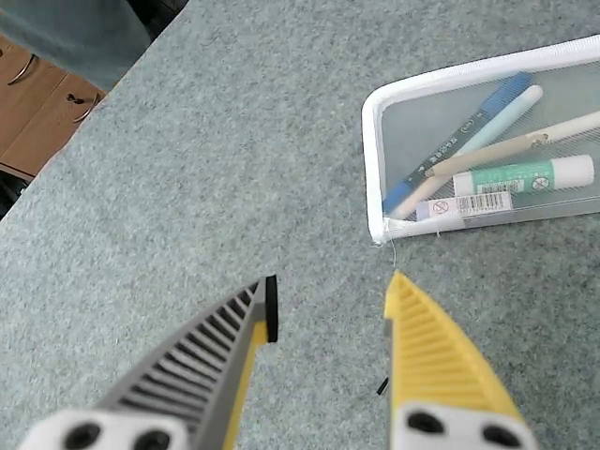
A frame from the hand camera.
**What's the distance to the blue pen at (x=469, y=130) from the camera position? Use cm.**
31.5 cm, roughly.

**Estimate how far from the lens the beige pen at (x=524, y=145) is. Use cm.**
Its depth is about 29.7 cm.

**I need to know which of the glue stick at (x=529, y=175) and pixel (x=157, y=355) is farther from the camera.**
The glue stick at (x=529, y=175) is the farther one.

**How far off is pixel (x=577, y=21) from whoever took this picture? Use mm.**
The depth is 307 mm.

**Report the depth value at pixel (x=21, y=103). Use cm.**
About 130.1 cm.

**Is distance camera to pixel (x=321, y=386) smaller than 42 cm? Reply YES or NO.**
YES

